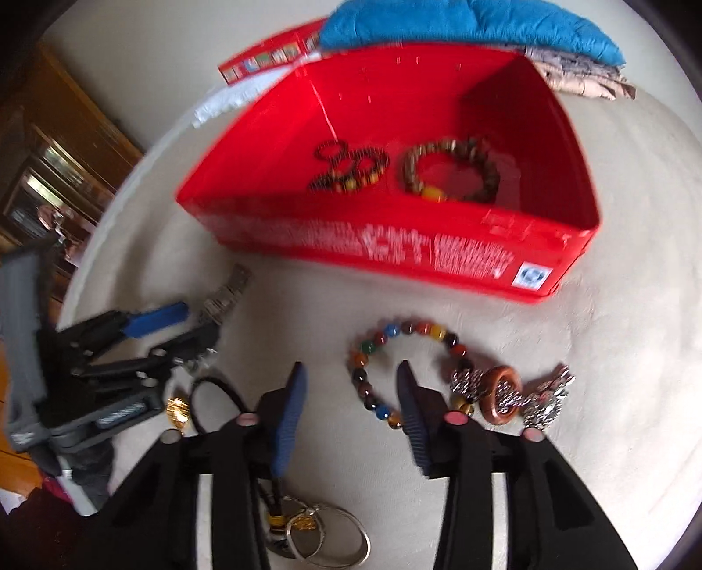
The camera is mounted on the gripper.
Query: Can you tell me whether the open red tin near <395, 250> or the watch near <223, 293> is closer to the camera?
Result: The open red tin, by the look of it.
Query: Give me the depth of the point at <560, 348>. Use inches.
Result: Its depth is about 4.4 in.
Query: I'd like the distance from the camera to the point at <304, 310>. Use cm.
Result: Looks like 16.5 cm.
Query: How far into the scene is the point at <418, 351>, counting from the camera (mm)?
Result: Somewhere near 136 mm.
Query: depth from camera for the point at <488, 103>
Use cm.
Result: Roughly 19.5 cm from the viewpoint.
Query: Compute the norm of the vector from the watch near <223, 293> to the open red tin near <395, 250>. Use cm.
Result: Best guess: 13.6 cm.
